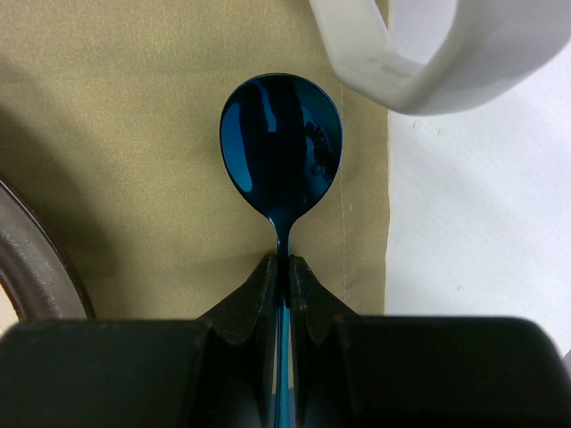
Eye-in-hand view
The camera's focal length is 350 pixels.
camera to pixel x=359, y=14 distance pls
Answer in inches. -> Approx. 3.0 inches
Does the camera see pixel x=211, y=238 from a shorter distance than pixel x=351, y=50? -> No
Give the 3D distance separating pixel x=114, y=116 and pixel x=37, y=371. Answer in inches. -> Approx. 4.0 inches
distance from camera to pixel x=114, y=116? Answer in inches. -> Approx. 4.5 inches
Which has the lower depth value, pixel x=37, y=371 or pixel x=266, y=80? -> Pixel x=37, y=371
Guess how far pixel x=36, y=306 is from the lens. Answer in inches. -> Approx. 4.0 inches
